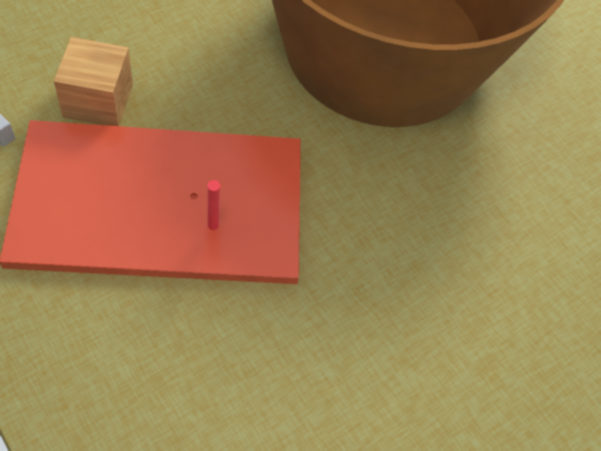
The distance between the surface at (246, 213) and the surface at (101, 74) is 15.6 centimetres.
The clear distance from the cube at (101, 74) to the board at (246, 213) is 0.6 centimetres.
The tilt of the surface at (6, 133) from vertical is 0 deg.
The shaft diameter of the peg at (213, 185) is 0.9 centimetres.
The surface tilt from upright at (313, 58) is 15 deg.
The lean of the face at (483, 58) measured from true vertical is 14 deg.
